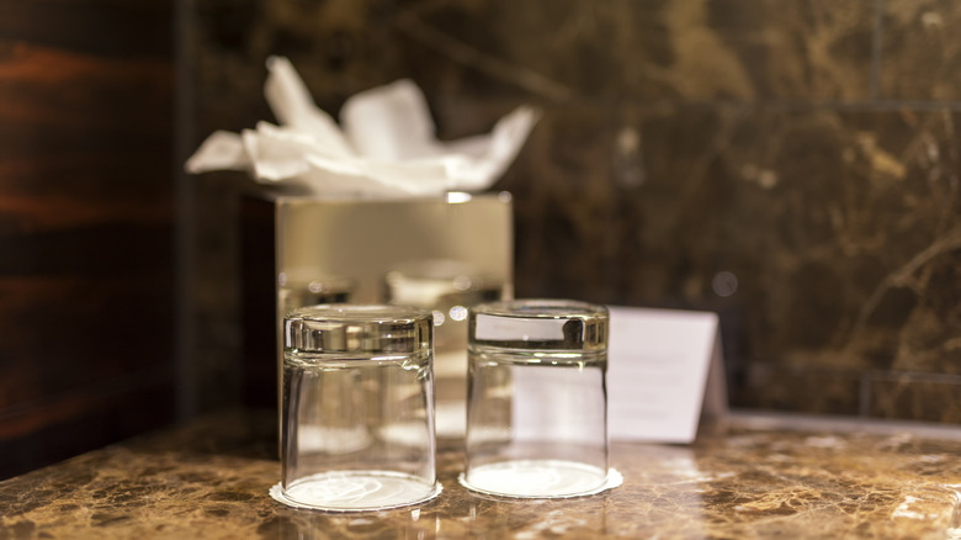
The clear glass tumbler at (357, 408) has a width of 3 inches.
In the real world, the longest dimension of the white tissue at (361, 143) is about 7 inches.
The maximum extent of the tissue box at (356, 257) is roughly 6 inches.
